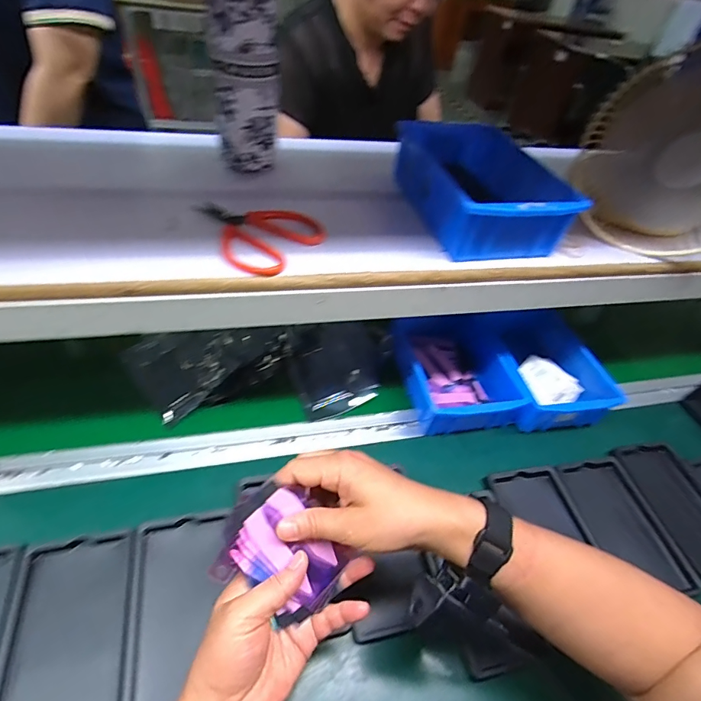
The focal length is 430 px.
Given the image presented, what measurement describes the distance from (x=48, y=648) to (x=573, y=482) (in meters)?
0.55

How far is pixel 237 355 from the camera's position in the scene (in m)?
0.55

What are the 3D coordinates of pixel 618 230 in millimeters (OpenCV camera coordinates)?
(329, -147, 523)

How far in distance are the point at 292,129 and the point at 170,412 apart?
57.6cm

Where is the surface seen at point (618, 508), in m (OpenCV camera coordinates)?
(0.317, 0.188, 0.506)

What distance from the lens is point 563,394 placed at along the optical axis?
59.5cm

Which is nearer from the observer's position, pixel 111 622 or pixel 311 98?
pixel 111 622

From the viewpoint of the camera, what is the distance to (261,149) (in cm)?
47.3

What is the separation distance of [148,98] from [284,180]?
2363 millimetres

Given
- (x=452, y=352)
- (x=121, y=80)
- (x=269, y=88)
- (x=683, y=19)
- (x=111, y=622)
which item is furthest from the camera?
(x=121, y=80)

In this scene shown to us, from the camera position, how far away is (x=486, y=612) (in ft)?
0.98

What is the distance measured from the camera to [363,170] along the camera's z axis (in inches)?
19.49

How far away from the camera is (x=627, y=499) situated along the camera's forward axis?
0.52 metres

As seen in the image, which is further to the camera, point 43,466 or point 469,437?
point 469,437

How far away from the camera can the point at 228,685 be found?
0.865ft

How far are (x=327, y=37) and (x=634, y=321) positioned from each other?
80.6 cm

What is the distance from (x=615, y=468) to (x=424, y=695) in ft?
1.16

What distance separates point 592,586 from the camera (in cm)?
30.2

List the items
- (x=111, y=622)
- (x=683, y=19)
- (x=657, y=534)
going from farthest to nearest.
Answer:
(x=683, y=19)
(x=657, y=534)
(x=111, y=622)

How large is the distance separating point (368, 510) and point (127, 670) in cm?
24.7

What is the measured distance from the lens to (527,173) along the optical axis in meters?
0.46

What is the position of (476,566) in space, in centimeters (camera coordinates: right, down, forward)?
(8.9, 15.2, 30.0)

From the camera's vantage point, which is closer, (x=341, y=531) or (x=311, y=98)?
(x=341, y=531)
